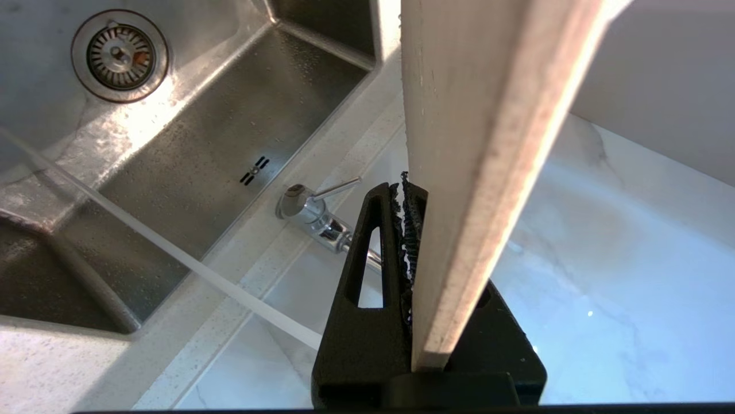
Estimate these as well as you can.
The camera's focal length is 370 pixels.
Q: The spot at pixel (121, 318) vs the spot at pixel (282, 38), which is nearer the lens? Reply in plain English.
A: The spot at pixel (121, 318) is closest.
Q: Based on this photo, what's the distance between the spot at pixel (119, 300) and the stainless steel sink seen at (189, 155) (inches)? A rough figure will do. Reply in plain English.
A: I get 9 inches.
Q: If I'm looking through this camera, how far away is the stainless steel sink seen at (189, 155) (inches)? A rough figure will do. Reply in plain English.
A: Approximately 22 inches.
Q: What depth would a depth sensor at the camera report for the spot at pixel (119, 300) (inches)? A rough figure will do. Reply in plain English.
A: I'd say 19 inches.
Q: distance the spot at pixel (282, 38) and the spot at pixel (671, 52)
(Unit: inches) A rough figure will do. Reply in plain English.
A: 24 inches
Q: In terms of distance to the camera, which is greater: the spot at pixel (73, 391) or the spot at pixel (171, 355)? Reply in plain English.
A: The spot at pixel (171, 355) is further away.
Q: depth from camera for the spot at pixel (671, 52)
(Unit: inches) A rough figure will do. Reply in plain English.
A: 21 inches from the camera.
